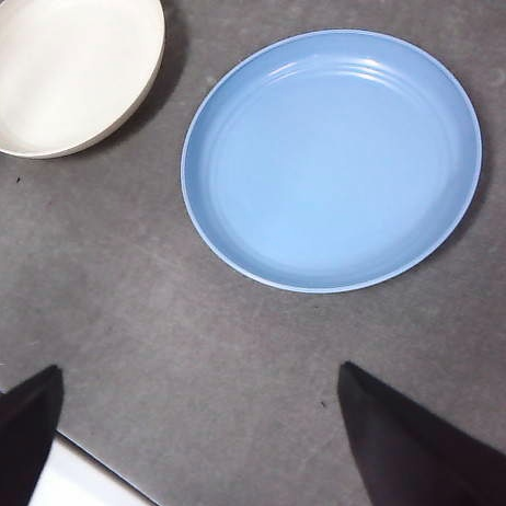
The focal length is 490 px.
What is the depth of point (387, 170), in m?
0.348
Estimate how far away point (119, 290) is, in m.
0.378
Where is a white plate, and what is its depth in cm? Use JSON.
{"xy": [62, 73], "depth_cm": 45.3}
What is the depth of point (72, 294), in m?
0.388
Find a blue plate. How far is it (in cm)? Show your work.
Location: (333, 159)
Opposite edges: (181, 161), (482, 161)
Size in pixels = 482 - 181 = 301 px
Physical size ≈ 20.1 cm
Depth = focal length · physical size / size in pixels = 490 · 20.1 / 301 = 32.7 cm
